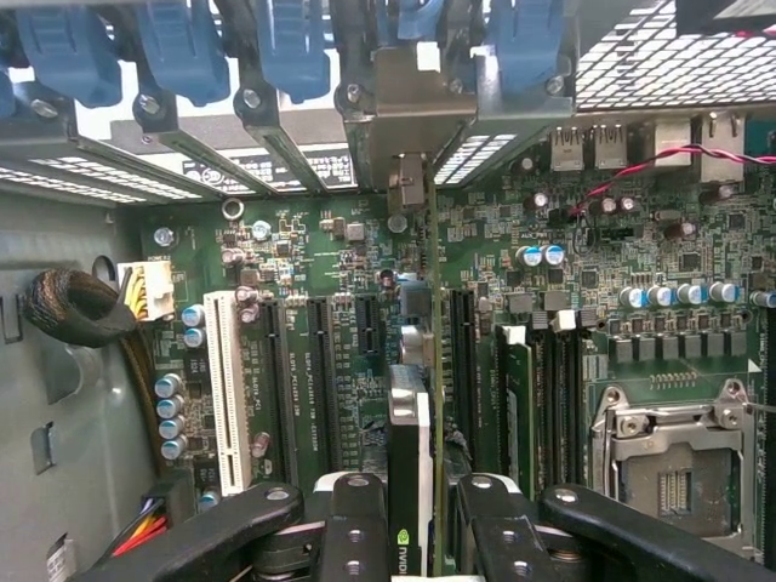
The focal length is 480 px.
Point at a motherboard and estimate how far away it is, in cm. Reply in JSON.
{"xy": [604, 332], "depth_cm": 21.2}
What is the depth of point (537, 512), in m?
0.10
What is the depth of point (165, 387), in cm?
20.3
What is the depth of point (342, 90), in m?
0.10
